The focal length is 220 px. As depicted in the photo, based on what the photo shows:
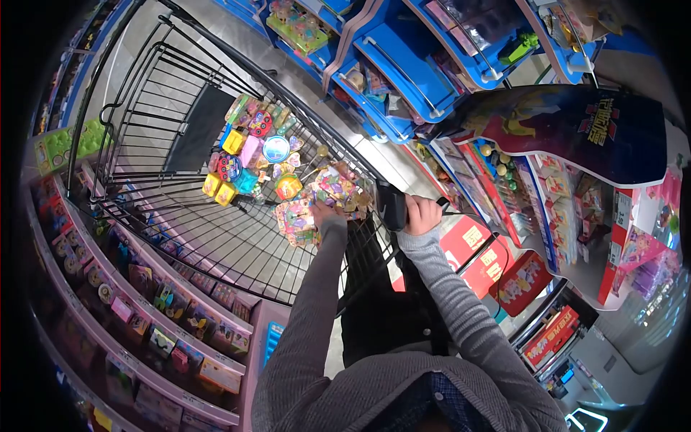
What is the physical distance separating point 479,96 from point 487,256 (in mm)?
1440

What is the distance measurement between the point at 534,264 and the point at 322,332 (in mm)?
999

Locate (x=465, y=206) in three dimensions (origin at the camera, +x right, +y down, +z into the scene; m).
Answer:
(0.644, -0.069, 1.233)

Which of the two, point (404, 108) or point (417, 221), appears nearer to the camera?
point (417, 221)

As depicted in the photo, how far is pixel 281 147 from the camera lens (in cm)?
65.9

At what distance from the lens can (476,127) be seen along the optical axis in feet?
1.771

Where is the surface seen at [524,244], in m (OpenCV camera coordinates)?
(0.735, 0.120, 0.773)

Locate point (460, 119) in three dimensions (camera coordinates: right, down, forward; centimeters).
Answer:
(34.5, -33.2, 63.9)

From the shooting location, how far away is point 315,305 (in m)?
0.358

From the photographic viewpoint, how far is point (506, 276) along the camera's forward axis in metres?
0.857

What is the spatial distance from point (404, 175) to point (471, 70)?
3.286 feet

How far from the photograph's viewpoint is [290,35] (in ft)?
1.725

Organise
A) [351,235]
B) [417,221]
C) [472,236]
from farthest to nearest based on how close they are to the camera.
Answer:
[472,236], [351,235], [417,221]

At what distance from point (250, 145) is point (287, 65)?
645mm

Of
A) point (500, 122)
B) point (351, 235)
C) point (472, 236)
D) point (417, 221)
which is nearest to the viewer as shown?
point (417, 221)

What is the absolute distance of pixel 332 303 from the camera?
0.412 meters

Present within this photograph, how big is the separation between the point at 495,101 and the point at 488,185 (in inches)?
11.32

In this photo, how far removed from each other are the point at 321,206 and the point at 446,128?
1.627 ft

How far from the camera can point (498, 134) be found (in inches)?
17.21

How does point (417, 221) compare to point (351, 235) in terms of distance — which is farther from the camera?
point (351, 235)

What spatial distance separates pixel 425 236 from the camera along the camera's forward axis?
0.410 metres

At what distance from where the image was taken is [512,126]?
410 millimetres
